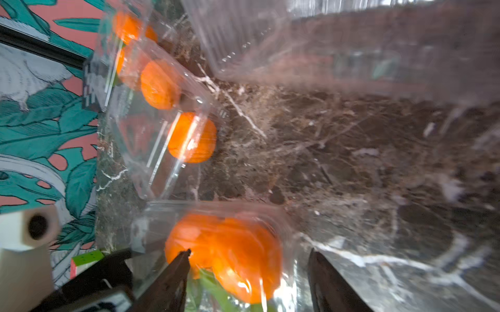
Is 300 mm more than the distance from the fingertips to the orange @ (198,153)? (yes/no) yes
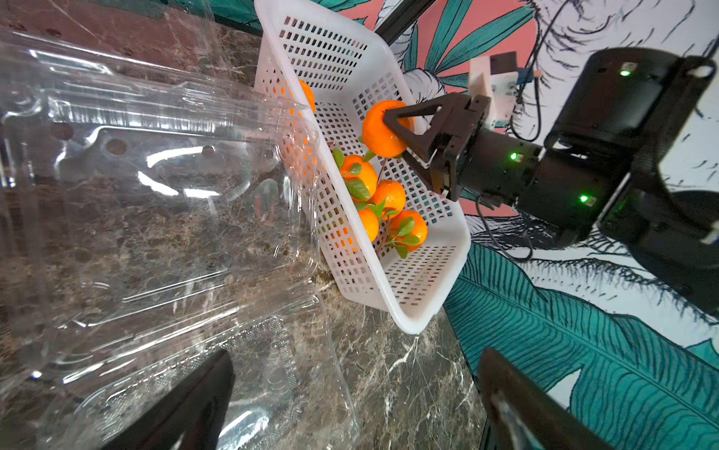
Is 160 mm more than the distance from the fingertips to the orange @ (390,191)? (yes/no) no
